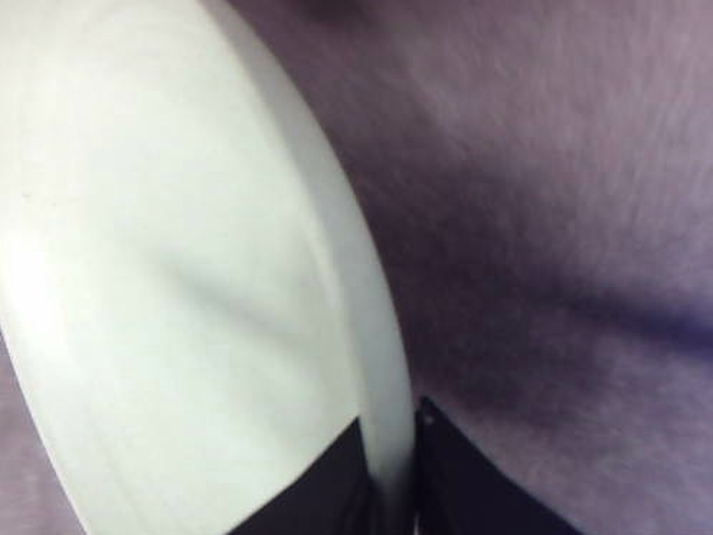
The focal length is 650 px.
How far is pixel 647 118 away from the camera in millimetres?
139

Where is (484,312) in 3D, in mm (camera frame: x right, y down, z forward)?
(32, 11, 164)

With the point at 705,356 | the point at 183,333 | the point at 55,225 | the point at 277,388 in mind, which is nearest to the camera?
the point at 705,356

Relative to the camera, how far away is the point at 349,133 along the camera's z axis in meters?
0.178

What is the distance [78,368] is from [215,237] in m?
0.097

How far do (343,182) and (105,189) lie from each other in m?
0.109

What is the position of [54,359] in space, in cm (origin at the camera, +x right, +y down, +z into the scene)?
(-10.4, 3.2, 23.3)

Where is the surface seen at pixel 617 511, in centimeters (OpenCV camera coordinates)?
(6.2, 5.8, 15.2)

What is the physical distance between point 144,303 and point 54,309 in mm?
49

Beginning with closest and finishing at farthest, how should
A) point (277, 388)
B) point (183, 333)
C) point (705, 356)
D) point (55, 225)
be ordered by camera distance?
1. point (705, 356)
2. point (277, 388)
3. point (183, 333)
4. point (55, 225)

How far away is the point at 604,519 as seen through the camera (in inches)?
6.07

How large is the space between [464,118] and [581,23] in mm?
33

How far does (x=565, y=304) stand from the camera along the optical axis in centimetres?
15.3

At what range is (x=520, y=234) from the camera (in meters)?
0.156

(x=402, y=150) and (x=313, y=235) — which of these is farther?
(x=402, y=150)

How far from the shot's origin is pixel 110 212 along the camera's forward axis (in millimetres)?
193

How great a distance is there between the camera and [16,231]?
22.6 cm

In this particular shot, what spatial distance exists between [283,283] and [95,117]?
7.2 centimetres

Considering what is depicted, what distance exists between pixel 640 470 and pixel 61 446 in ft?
0.633

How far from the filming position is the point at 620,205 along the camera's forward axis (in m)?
0.144

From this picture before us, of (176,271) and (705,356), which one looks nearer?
(705,356)

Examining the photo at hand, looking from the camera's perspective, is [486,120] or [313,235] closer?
[313,235]

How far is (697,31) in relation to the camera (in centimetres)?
13.3
